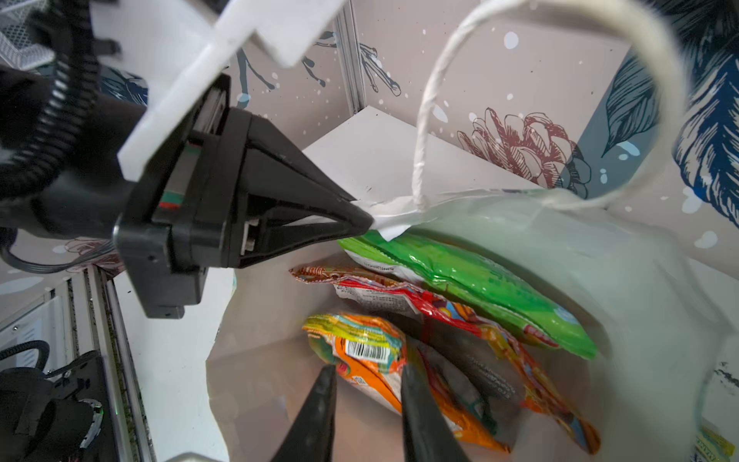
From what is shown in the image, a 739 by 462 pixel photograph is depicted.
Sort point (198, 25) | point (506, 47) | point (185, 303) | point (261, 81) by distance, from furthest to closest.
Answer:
point (261, 81)
point (506, 47)
point (185, 303)
point (198, 25)

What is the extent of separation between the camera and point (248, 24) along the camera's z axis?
0.069 meters

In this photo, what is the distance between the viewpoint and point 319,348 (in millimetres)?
216

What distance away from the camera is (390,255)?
0.184m

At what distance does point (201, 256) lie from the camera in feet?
0.302

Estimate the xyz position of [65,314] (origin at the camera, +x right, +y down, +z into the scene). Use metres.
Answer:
(-0.565, 0.151, 0.484)

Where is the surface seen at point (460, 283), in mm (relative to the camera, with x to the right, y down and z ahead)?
(62, 34, 171)

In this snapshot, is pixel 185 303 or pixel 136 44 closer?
pixel 136 44

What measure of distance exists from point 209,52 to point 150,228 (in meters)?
0.053

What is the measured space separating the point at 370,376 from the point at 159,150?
17.1 cm

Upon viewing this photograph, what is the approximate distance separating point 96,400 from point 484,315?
0.542 meters

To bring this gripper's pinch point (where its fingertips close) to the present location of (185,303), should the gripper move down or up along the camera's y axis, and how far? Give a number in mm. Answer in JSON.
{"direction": "up", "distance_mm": 21}

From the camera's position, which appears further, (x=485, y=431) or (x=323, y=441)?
(x=485, y=431)

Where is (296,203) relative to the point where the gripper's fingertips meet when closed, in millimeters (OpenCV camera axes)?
(-34, -62, 27)

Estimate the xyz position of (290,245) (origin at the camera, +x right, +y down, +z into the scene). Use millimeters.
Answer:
(-45, 10, 151)

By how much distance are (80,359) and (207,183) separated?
543mm

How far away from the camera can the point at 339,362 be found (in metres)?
0.196

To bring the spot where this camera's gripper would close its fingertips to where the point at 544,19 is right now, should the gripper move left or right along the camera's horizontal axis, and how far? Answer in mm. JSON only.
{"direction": "right", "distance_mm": 255}

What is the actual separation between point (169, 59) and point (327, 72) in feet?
2.289

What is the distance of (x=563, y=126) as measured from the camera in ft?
1.416

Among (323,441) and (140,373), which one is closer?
(323,441)

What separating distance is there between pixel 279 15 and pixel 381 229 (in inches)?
4.60

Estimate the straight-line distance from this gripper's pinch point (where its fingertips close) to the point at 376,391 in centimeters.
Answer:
10.6

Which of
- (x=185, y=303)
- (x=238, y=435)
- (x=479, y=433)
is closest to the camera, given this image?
(x=185, y=303)

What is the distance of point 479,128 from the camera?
0.547 m

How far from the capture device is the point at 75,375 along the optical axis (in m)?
0.396

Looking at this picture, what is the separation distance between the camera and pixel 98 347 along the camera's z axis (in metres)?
0.440
